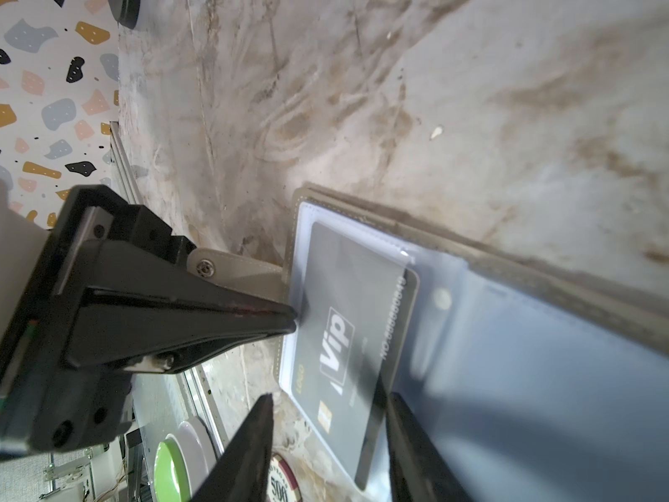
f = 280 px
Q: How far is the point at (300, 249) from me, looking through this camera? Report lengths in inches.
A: 4.9 in
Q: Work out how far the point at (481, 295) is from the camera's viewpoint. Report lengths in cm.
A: 7.8 cm
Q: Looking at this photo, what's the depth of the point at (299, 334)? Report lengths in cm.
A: 12.7 cm
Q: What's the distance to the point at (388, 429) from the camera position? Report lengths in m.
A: 0.091 m
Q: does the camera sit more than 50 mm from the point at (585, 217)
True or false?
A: true
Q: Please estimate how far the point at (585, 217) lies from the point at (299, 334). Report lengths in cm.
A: 10.5 cm
